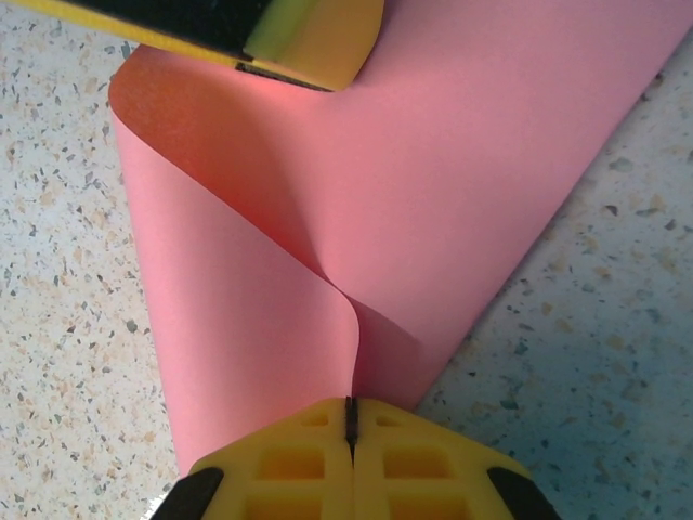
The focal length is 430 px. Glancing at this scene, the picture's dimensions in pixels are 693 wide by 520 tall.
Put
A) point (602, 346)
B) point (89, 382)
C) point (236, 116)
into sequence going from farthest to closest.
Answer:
point (89, 382) → point (236, 116) → point (602, 346)

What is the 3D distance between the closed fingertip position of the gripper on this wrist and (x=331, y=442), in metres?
0.02

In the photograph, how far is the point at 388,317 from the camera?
0.09m

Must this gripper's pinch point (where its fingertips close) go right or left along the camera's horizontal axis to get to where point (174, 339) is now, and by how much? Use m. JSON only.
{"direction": "left", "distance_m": 0.046}

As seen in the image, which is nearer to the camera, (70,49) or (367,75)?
(367,75)

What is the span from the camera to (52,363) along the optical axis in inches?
5.00

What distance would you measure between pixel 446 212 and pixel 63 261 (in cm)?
11.1

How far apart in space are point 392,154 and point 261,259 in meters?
0.04

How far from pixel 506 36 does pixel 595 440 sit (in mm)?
79

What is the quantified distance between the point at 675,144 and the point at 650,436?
5.3 centimetres

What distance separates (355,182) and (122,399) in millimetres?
90

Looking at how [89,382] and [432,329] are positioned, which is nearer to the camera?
[432,329]

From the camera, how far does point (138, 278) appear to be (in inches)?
4.53

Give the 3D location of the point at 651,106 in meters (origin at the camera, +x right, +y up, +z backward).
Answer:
(0.055, 0.028, -0.076)

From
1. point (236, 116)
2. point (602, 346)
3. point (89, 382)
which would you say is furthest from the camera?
point (89, 382)

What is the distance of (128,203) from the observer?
0.11m

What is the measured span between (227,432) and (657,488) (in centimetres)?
9.2

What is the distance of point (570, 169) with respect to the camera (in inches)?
3.11

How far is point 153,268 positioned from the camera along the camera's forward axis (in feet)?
0.36

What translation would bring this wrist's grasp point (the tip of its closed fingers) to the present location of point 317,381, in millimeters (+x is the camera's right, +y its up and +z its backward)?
(-8, 7, -5)

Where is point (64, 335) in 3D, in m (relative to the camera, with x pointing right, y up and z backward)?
(-0.084, -0.021, -0.125)

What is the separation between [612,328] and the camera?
0.08m

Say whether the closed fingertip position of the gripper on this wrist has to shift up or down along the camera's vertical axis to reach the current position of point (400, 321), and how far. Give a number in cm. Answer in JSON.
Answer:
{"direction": "up", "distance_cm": 2.2}

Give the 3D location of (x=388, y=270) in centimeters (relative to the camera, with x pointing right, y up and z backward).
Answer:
(0.9, -0.1, -9.1)

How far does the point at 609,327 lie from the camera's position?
0.08 meters

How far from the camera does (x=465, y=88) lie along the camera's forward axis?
8.4 cm
